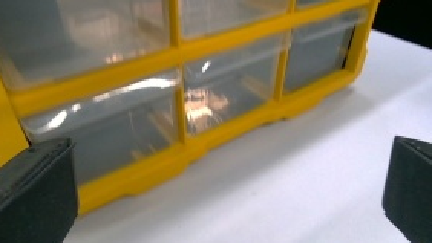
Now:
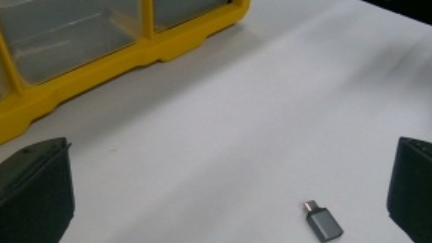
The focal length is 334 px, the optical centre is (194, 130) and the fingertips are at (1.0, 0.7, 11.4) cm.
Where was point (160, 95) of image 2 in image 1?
[287, 149]
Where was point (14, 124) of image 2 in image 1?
[177, 166]
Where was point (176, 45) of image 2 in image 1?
[299, 105]
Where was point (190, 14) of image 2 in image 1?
[310, 79]
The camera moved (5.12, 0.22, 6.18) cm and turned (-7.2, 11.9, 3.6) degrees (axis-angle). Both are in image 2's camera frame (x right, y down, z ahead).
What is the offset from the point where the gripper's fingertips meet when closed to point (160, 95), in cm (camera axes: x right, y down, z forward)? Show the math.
Match in image 1: (287, 149)
Lens distortion: small
With the camera's turn undone = (287, 149) rotated by (7.2, -11.9, -3.6) degrees = (215, 103)
Shift in x = 215 - 160 = 55 px
Pixels from centre = 215 - 194 = 21 px
Depth = (focal length * move right - pixels from centre * move ahead) / shift = (334 * 5.12 - 21 * 6.18) / 55 = (1710.08 - 129.78) / 55 = 1580.3 / 55 = 28.7 cm
Right of the camera = (x - centre x) * depth / focal length = (160 - 194) * 28.7 / 334 = -2.9 cm
Down from the camera = (y - centre y) * depth / focal length = (95 - 130) * 28.7 / 334 = -3.0 cm
From the fingertips = (right, down, depth) - fingertips = (-2.9, -3.0, 28.7) - (1.0, 0.7, 11.4) = (-3.9, -3.7, 17.3) cm
Between the fingers? no
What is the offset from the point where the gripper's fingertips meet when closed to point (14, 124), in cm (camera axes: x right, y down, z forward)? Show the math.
Match in image 1: (177, 166)
Lens distortion: small
With the camera's turn undone = (177, 166) rotated by (7.2, -11.9, -3.6) degrees = (107, 127)
Shift in x = 107 - 14 = 93 px
Pixels from centre = 107 - 194 = -87 px
Depth = (focal length * move right - pixels from centre * move ahead) / shift = (334 * 5.12 - (-87) * 6.18) / 93 = (1710.08 - (-537.66)) / 93 = 2247.74 / 93 = 24.2 cm
Right of the camera = (x - centre x) * depth / focal length = (14 - 194) * 24.2 / 334 = -13.0 cm
Down from the camera = (y - centre y) * depth / focal length = (124 - 130) * 24.2 / 334 = -0.4 cm
From the fingertips = (right, down, depth) - fingertips = (-13.0, -0.4, 24.2) - (1.0, 0.7, 11.4) = (-14.0, -1.1, 12.8) cm
Between the fingers? no
